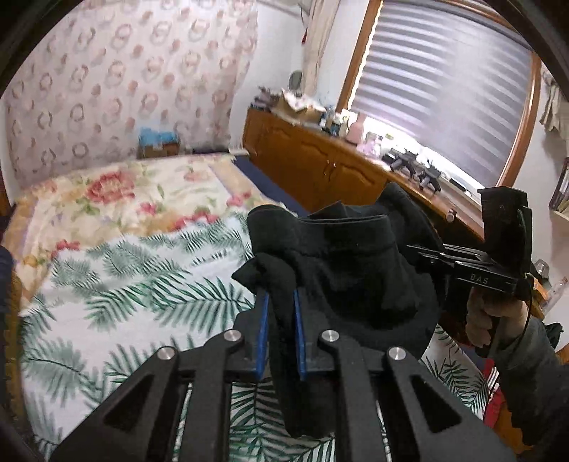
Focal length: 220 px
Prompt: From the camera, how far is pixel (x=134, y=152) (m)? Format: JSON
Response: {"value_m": 1.410}

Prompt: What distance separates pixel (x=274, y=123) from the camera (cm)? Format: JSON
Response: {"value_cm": 164.2}

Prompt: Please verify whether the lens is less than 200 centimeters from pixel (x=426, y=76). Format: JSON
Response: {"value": true}

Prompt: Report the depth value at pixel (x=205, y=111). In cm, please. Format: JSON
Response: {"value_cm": 158.7}

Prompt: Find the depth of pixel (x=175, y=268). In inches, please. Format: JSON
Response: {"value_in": 20.1}

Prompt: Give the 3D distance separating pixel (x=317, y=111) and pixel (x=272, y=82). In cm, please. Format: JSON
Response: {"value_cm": 71.7}

